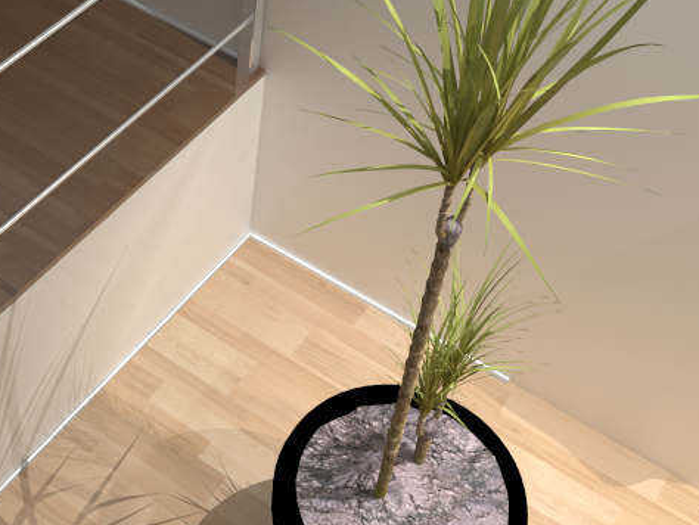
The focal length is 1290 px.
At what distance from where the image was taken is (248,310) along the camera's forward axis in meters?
2.56

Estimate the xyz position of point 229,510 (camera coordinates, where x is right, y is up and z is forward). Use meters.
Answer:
(-0.21, -0.43, 2.28)

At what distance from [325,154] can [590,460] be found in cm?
74

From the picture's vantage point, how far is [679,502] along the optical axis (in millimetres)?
2414

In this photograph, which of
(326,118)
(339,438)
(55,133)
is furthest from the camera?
(326,118)

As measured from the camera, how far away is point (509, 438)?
245 centimetres

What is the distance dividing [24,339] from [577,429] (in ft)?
3.44

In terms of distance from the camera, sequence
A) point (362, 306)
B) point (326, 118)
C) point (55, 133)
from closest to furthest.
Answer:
point (55, 133) < point (326, 118) < point (362, 306)

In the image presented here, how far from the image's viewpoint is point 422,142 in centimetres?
139

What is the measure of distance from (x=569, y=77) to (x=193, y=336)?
136cm

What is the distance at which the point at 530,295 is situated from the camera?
2.35m

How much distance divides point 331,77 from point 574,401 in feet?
2.48

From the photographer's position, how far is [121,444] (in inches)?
91.8

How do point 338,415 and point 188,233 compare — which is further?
point 188,233

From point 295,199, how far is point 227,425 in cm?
46

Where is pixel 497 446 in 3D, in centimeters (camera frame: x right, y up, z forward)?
(22, -28, 203)

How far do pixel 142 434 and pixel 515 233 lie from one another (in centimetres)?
121

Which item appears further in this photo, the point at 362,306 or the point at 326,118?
the point at 362,306

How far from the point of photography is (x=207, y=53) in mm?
2185

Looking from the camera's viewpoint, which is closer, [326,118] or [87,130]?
[87,130]

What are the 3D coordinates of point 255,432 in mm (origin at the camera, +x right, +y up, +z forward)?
(-172, -307, 2386)

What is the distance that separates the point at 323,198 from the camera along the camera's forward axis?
8.20ft

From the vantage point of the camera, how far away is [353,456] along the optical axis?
2004mm
